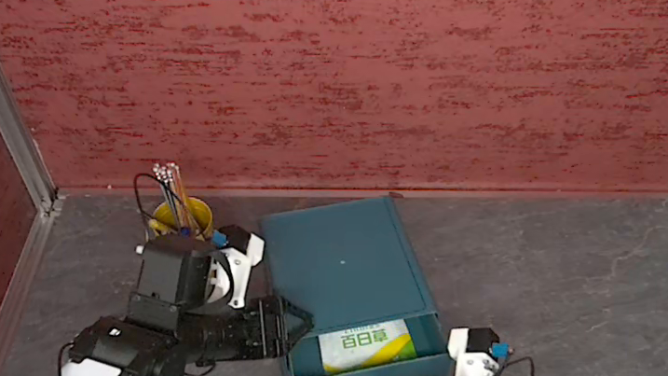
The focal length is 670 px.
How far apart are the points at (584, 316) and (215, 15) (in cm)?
73.2
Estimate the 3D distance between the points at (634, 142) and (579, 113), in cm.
13.4
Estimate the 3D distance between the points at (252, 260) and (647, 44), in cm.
71.6
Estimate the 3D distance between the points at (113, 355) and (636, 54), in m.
0.907
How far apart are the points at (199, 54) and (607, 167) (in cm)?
74.6
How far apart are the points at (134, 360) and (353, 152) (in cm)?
72.6
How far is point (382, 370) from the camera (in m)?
0.758
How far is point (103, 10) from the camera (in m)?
0.989
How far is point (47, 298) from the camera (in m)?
1.094
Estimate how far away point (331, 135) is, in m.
1.166
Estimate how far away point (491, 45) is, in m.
1.031
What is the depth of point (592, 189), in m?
1.267
